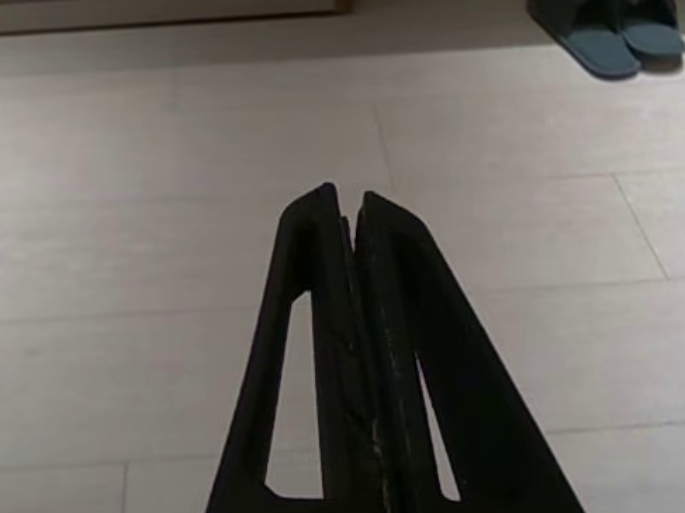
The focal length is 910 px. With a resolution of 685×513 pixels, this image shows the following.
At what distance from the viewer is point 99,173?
3.896ft

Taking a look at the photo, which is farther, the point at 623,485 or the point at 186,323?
the point at 186,323

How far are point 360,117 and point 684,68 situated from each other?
49.3 cm

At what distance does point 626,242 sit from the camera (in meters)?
1.101

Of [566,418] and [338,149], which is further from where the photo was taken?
[338,149]

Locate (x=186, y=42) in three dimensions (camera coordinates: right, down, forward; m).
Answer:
(-0.248, -0.339, 1.421)

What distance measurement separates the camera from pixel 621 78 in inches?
53.29

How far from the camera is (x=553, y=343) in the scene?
38.74 inches

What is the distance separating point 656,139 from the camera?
1246mm

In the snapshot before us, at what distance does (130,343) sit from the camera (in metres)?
0.974

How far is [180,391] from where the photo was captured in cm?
92.8

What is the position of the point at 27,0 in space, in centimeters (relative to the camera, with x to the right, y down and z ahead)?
(-50.0, -40.7, 140.6)

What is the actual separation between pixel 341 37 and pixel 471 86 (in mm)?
235

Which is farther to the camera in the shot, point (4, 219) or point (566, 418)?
point (4, 219)

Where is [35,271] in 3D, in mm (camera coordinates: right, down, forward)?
(-362, 18, 1051)

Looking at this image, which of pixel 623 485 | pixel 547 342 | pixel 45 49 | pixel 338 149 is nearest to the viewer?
pixel 623 485

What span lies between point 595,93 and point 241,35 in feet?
1.802

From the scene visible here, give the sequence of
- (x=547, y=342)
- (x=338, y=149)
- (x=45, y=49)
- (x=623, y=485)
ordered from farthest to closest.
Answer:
(x=45, y=49)
(x=338, y=149)
(x=547, y=342)
(x=623, y=485)

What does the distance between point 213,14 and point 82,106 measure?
0.293 m

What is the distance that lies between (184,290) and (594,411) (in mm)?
458

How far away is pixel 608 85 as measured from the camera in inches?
52.86

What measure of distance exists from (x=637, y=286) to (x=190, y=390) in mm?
512

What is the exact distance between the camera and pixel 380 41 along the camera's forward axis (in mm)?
1428
